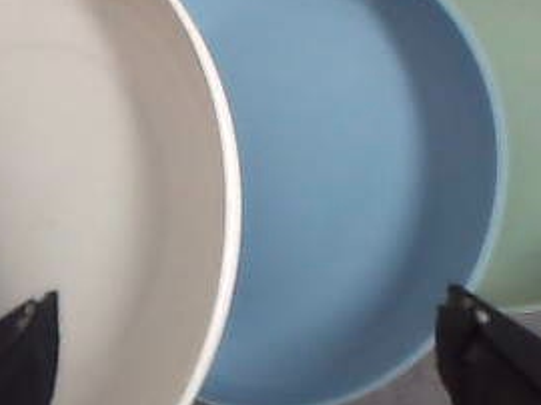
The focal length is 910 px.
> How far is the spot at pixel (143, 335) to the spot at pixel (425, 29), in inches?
6.7
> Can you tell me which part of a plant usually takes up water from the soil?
The roots
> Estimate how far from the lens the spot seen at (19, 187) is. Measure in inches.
12.5
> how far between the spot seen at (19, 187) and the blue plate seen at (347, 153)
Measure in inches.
5.5
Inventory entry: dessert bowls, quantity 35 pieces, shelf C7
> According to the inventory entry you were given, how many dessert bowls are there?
The entry lists 35 pieces of dessert bowls.
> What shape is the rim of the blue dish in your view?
Round and curved
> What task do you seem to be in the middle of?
I seem to be handling or sorting some dishes, with my gripper held open above them.
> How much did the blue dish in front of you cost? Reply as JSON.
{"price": null, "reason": "The photo can't show what the dish cost."}
